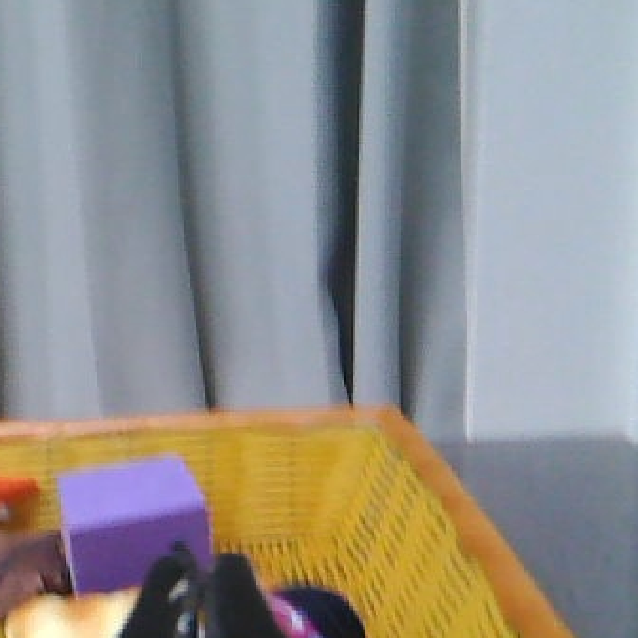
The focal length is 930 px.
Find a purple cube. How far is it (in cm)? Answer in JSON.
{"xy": [124, 511], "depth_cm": 38.8}
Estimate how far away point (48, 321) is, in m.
0.68
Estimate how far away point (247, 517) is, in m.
0.48
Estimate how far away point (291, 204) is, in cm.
64.4
